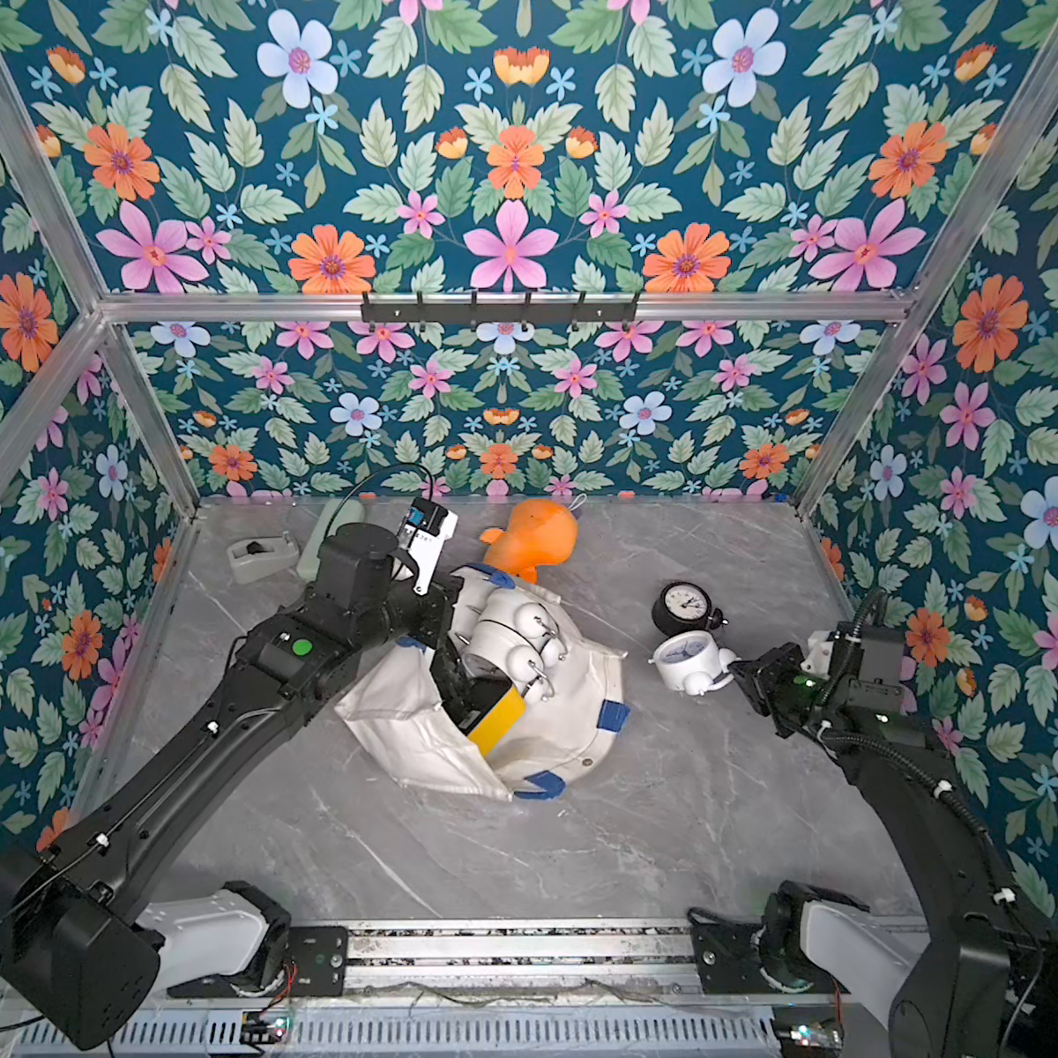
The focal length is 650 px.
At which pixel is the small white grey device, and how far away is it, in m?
(247, 562), 1.092 m
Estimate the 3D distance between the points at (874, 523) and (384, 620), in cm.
90.0
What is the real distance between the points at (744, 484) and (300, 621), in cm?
97.7
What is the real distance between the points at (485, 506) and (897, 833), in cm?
83.4
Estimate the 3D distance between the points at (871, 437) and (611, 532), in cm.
45.5
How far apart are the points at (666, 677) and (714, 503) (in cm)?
49.5
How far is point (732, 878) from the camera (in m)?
0.818
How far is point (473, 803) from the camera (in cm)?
88.2
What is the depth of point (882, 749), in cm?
56.7
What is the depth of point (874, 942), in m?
0.557
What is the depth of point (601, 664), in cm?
85.0
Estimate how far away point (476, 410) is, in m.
1.119
